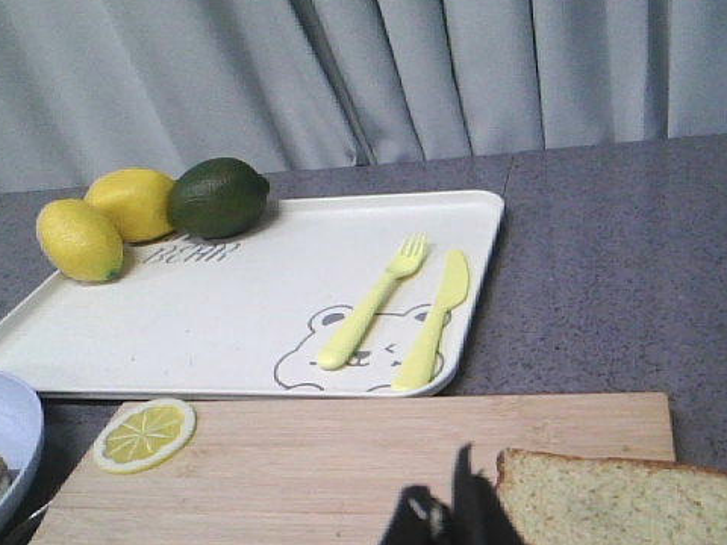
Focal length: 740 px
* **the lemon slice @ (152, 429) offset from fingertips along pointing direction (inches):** 11.5
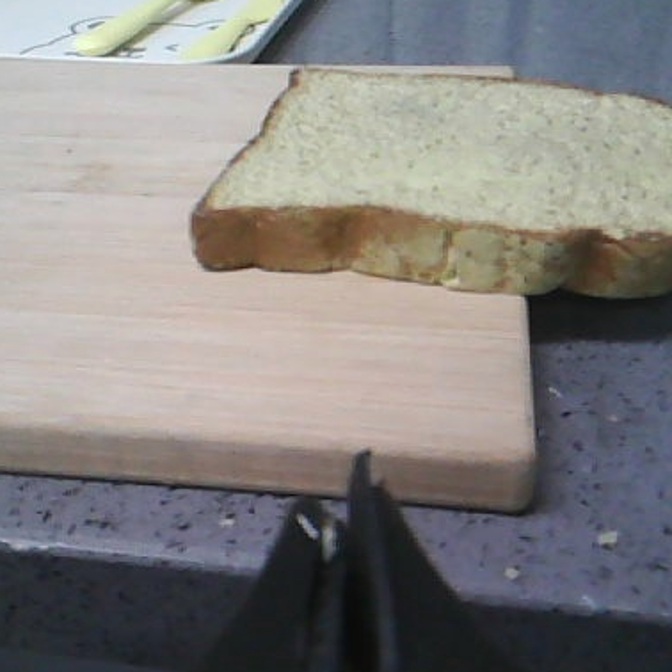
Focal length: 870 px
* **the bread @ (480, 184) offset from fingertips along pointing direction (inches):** 5.8
